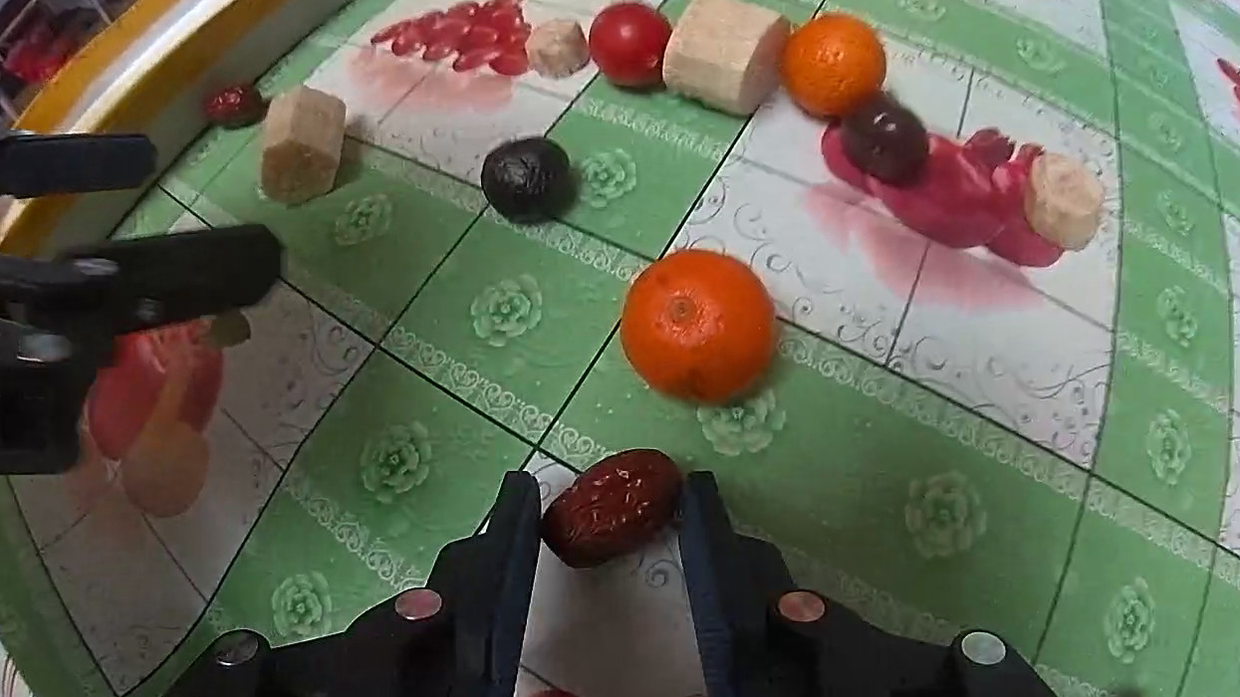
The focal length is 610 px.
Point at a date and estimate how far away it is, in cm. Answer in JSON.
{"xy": [615, 506], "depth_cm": 11.8}
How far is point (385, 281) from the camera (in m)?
0.178
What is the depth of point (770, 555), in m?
0.091
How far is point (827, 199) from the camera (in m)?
0.169
